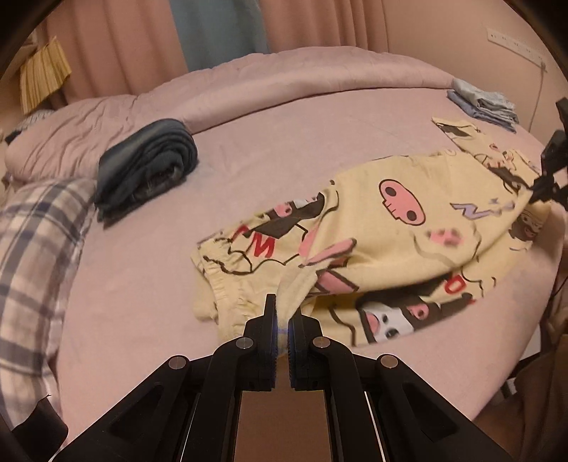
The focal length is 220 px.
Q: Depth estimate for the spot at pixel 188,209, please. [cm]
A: That's 28.2cm.
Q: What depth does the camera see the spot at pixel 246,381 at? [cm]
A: That's 6.6cm.
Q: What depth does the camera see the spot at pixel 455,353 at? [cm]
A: Depth: 11.8cm.
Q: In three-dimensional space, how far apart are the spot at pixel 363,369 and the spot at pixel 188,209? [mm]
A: Just about 283mm.
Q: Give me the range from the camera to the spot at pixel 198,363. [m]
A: I'd say 0.069m.
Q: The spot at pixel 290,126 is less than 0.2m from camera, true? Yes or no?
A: No.
